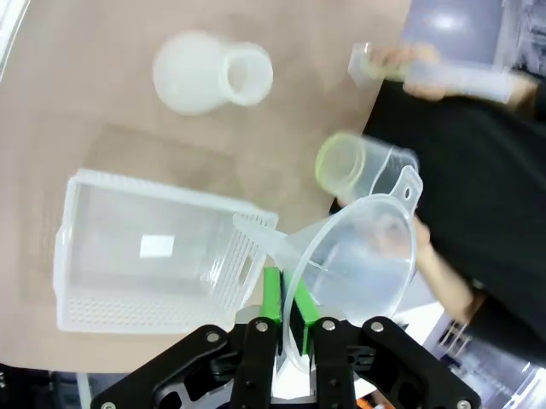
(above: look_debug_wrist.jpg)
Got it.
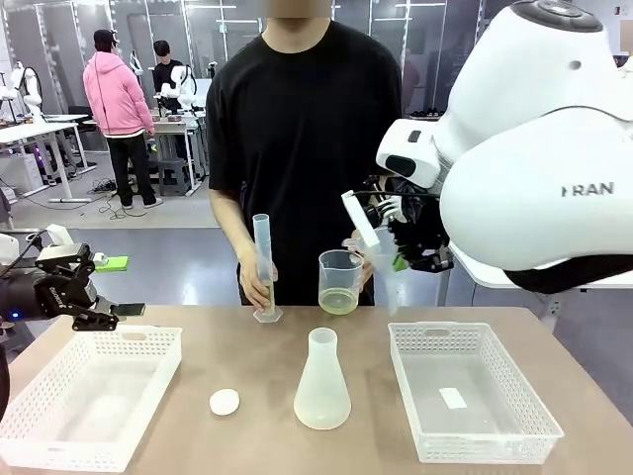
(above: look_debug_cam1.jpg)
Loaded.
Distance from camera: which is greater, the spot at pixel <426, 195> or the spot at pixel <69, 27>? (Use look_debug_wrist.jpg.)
the spot at pixel <426, 195>
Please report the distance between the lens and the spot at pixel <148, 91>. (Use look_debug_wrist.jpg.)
about 34.6 cm
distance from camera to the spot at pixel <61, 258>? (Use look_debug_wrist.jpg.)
about 29.3 cm
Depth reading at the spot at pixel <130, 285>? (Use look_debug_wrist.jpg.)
about 43.6 cm
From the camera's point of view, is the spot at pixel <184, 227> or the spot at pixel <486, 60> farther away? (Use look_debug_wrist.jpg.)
the spot at pixel <486, 60>
